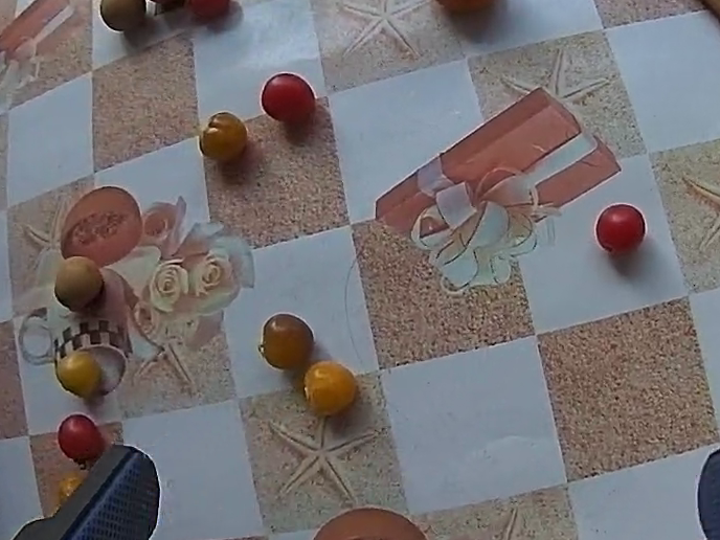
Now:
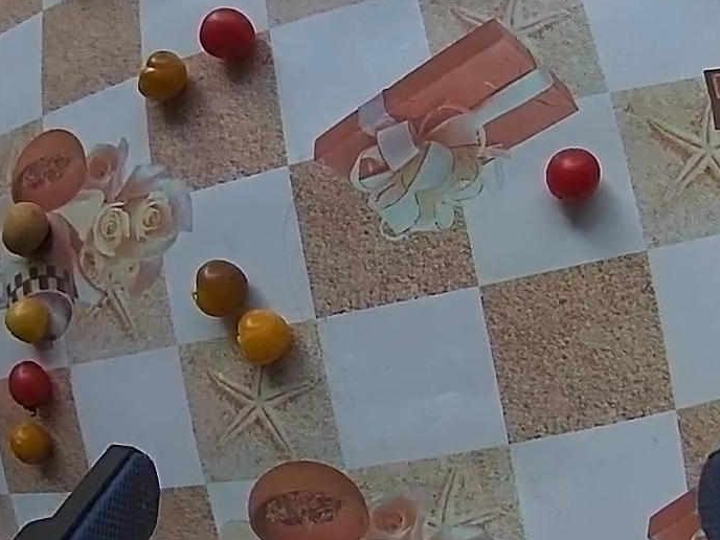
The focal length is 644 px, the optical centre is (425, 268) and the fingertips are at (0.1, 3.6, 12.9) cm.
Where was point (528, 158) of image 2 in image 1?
[577, 215]
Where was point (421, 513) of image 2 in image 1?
out of view
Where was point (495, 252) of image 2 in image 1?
[550, 303]
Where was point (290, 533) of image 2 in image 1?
out of view
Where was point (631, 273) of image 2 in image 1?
[674, 318]
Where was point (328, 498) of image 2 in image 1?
out of view
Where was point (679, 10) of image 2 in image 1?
[706, 76]
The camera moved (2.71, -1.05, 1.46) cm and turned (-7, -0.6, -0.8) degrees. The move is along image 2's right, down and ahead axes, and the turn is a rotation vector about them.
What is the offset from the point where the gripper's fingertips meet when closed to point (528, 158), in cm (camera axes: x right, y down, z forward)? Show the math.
In image 1: (577, 215)
Lens distortion: small
With the camera's turn undone = (577, 215) rotated by (7, 0.6, 0.8) degrees = (588, 137)
Disparity in x = 588 - 528 = 60 px
Pixels from centre = 588 - 425 = 163 px
Depth = (focal length · move right - pixels from centre · move ahead) / disparity = (644 · 2.71 - 163 · 1.46) / 60 = (1745.24 - 237.98) / 60 = 1507.26 / 60 = 25.1 cm
Right of the camera = (x - centre x) · depth / focal length = (528 - 425) · 25.1 / 644 = 4.0 cm
Down from the camera = (y - centre y) · depth / focal length = (158 - 268) · 25.1 / 644 = -4.3 cm
From the fingertips = (right, down, depth) - fingertips = (4.0, -4.3, 25.1) - (0.1, 3.6, 12.9) = (3.9, -7.9, 12.2) cm
Is that point where the fingertips would close? no
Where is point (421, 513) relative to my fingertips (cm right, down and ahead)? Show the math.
In image 1: out of view, so can't triangulate
Depth by eye ≈ 24.4 cm
Right of the camera ≈ -0.2 cm
Down from the camera ≈ 9.8 cm
From the fingertips = (right, down, depth) - fingertips = (-0.2, 9.8, 24.4) - (0.1, 3.6, 12.9) = (-0.3, 6.2, 11.5) cm
Is that point where the fingertips would close? no
